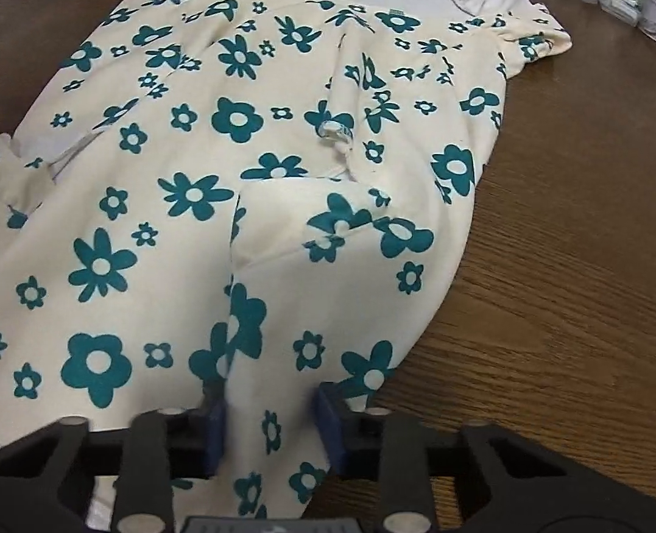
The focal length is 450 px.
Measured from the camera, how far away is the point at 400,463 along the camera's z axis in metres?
0.075

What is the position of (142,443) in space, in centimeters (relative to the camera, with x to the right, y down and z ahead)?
(-3.4, 3.3, 7.6)

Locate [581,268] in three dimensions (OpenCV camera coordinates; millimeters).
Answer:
(142, 0, 225)

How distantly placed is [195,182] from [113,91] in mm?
99

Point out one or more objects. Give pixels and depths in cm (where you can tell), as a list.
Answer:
- worktop [600,298]: 21.8 cm
- floral dress [253,189]

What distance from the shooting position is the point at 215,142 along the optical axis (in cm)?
21.7

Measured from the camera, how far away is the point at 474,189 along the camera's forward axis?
226 mm

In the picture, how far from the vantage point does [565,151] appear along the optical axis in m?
0.274

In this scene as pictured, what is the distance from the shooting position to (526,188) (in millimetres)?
248

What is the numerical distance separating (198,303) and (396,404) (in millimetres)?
89

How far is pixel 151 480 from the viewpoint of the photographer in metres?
0.064

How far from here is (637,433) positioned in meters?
0.182

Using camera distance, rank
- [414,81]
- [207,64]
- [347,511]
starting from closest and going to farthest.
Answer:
[347,511] < [207,64] < [414,81]

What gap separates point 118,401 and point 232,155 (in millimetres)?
126

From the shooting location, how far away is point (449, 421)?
17.5 cm

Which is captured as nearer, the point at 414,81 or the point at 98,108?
the point at 98,108

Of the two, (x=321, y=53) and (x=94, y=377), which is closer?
(x=94, y=377)

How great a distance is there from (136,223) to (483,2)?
0.347m
